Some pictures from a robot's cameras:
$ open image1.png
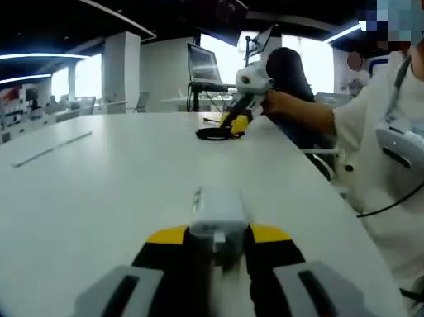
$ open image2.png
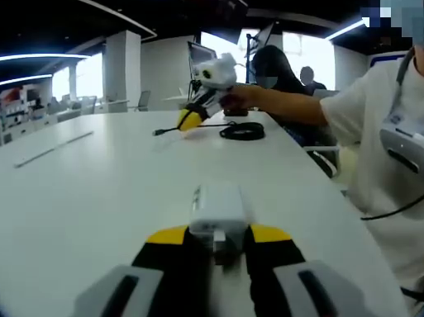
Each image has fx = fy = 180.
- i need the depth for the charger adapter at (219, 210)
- 11.3 centimetres.
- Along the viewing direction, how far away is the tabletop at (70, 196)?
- 15.9 centimetres.
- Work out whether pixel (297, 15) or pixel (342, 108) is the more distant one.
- Pixel (297, 15).
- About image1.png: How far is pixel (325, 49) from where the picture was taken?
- 359.3 centimetres.
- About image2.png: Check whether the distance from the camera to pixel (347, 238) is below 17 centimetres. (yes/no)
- Yes.
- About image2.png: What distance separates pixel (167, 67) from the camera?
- 427.6 centimetres.
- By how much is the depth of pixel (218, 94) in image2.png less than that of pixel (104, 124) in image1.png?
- 24.5 centimetres.
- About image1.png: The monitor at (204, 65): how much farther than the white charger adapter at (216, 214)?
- 81.2 centimetres.
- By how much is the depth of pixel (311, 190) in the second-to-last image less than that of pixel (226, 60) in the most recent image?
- 15.8 centimetres.
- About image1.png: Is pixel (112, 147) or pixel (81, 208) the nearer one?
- Pixel (81, 208).
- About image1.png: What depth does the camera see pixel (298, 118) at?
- 45.6 centimetres.
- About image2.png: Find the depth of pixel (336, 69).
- 372.4 centimetres.
